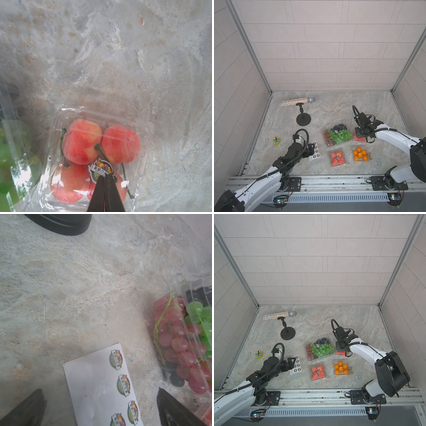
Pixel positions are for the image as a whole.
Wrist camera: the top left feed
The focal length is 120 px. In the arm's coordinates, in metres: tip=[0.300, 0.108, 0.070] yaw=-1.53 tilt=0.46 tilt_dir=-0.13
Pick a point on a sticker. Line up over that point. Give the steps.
Sticker: at (101, 168)
Spot straight below the gripper: (103, 167)
Offset right in the picture ≈ -0.003 m
Offset up in the picture ≈ 0.001 m
Picture right, in the arm's axes = (cos(yaw), sin(yaw)) = (cos(-1.53), sin(-1.53)) = (0.041, -0.999)
Picture up, in the arm's axes = (-sin(yaw), cos(yaw)) = (0.999, 0.041)
Move = offset right · picture right + offset up · picture up = -0.003 · (0.041, -0.999) + 0.001 · (0.999, 0.041) = (0.001, 0.003) m
Target = tip + move = (0.300, 0.108) + (0.001, 0.003) = (0.301, 0.111) m
Length of the move = √(0.001² + 0.003²) = 0.003 m
Lined up already (within 0.02 m)? 0.003 < 0.02, so yes
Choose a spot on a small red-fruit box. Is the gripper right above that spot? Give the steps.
Small red-fruit box: at (83, 141)
Spot straight below the gripper: (103, 167)
Offset right in the picture ≈ -0.020 m
Offset up in the picture ≈ 0.024 m
Picture right, in the arm's axes = (cos(yaw), sin(yaw)) = (cos(-1.53), sin(-1.53)) = (0.041, -0.999)
Picture up, in the arm's axes = (-sin(yaw), cos(yaw)) = (0.999, 0.041)
Move = offset right · picture right + offset up · picture up = -0.020 · (0.041, -0.999) + 0.024 · (0.999, 0.041) = (0.023, 0.021) m
Target = tip + move = (0.300, 0.108) + (0.023, 0.021) = (0.323, 0.129) m
Length of the move = √(0.023² + 0.021²) = 0.031 m
Lined up (within 0.02 m)? 0.031 ≥ 0.02, so no
